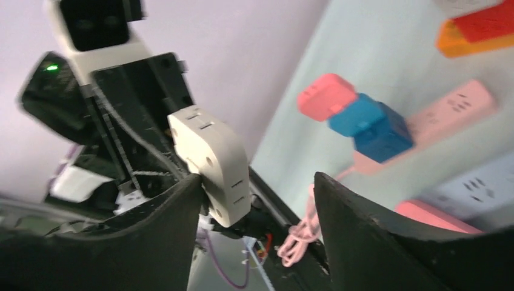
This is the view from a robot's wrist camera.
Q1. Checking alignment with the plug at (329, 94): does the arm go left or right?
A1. right

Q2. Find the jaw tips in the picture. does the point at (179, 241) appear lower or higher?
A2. lower

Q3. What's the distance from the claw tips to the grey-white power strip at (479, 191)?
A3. around 27.7 centimetres

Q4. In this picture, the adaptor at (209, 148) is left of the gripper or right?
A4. left

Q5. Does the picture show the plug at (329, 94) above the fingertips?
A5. yes

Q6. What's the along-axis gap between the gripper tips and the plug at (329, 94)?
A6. around 16.8 centimetres

